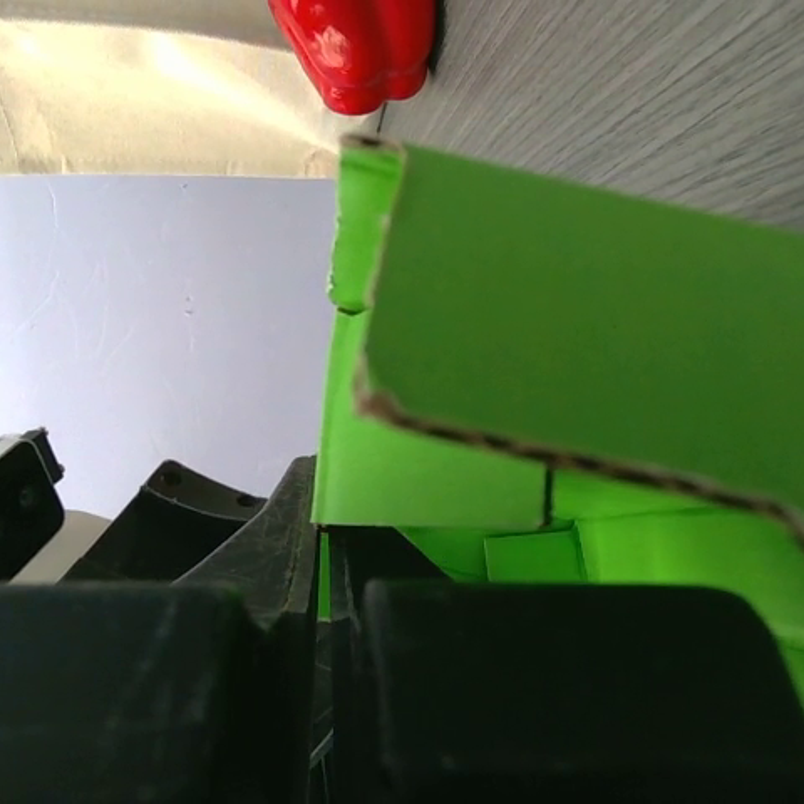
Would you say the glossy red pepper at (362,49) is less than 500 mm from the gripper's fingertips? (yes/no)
Yes
